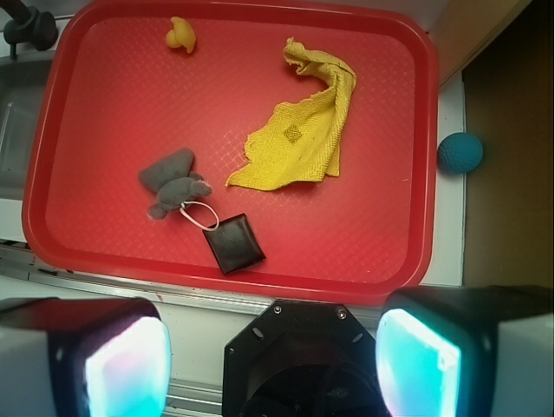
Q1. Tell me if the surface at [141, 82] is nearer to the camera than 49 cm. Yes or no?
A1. Yes

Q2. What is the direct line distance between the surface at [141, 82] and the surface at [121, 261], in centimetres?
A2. 20.1 cm

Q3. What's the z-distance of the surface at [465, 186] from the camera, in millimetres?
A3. 304 mm

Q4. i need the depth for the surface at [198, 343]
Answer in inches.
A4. 11.9 in

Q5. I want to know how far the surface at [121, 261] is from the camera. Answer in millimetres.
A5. 301 mm

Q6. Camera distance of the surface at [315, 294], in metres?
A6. 0.284 m

